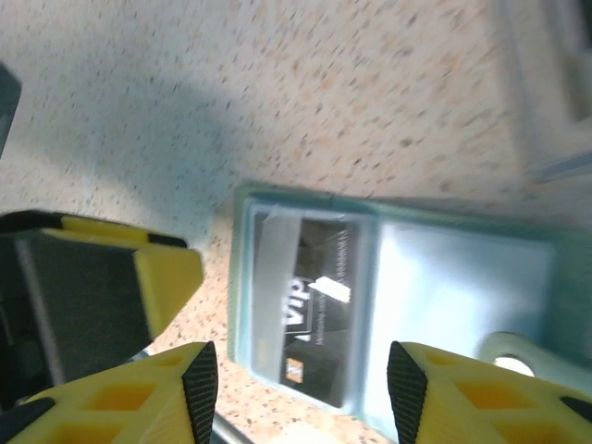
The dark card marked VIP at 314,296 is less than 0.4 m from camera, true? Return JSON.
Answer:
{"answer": true}
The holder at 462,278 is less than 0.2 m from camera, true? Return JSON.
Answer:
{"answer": true}
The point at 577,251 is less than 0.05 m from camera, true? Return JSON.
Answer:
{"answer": false}
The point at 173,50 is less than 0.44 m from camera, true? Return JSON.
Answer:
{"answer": true}
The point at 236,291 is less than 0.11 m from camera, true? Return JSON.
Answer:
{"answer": false}
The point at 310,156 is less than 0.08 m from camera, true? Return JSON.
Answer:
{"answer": false}
